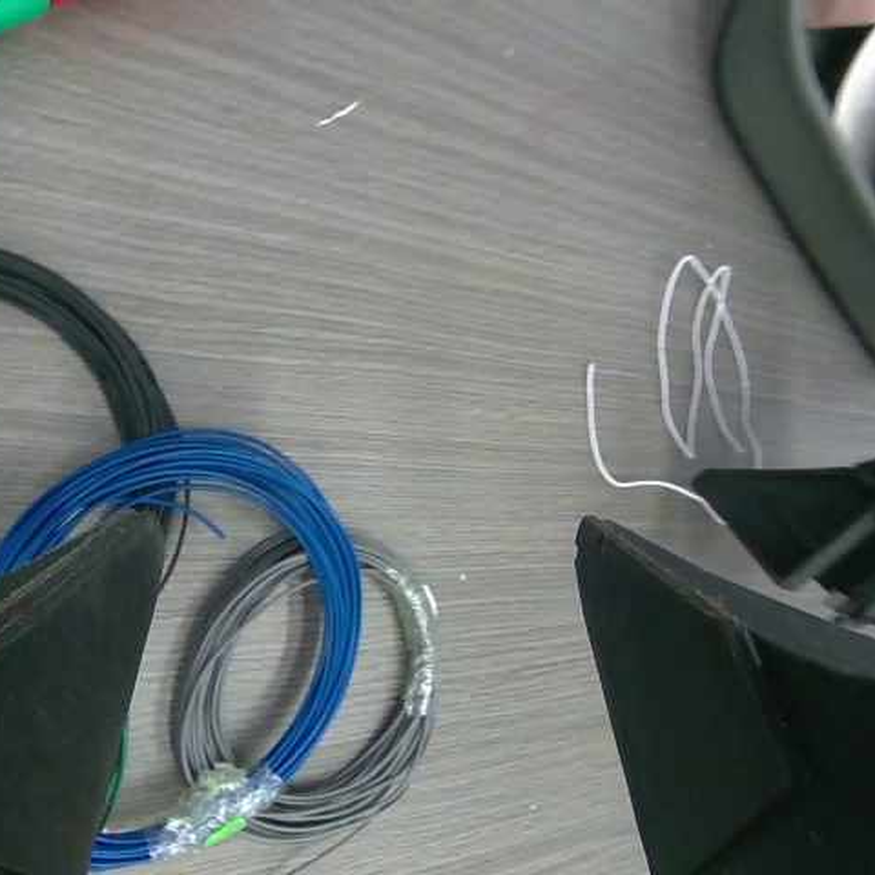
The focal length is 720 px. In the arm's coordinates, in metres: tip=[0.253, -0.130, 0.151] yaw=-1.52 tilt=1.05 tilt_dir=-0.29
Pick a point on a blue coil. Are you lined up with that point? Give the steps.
Blue coil: at (154, 469)
Spot straight below the gripper: (196, 515)
Gap right in the picture ≈ -0.017 m
Gap up in the picture ≈ 0.016 m
Picture right, in the arm's axes = (cos(yaw), sin(yaw)) = (cos(-1.52), sin(-1.52)) = (0.051, -0.999)
Picture up, in the arm's axes = (-sin(yaw), cos(yaw)) = (0.999, 0.051)
Move = gap right × picture right + gap up × picture up = -0.017 × (0.051, -0.999) + 0.016 × (0.999, 0.051) = (0.015, 0.018) m
Goal = tip + move = (0.253, -0.130) + (0.015, 0.018) = (0.268, -0.112) m
Distance to move = √(0.015² + 0.018²) = 0.023 m
Lined up (within 0.02 m)? 0.023 ≥ 0.02, so no
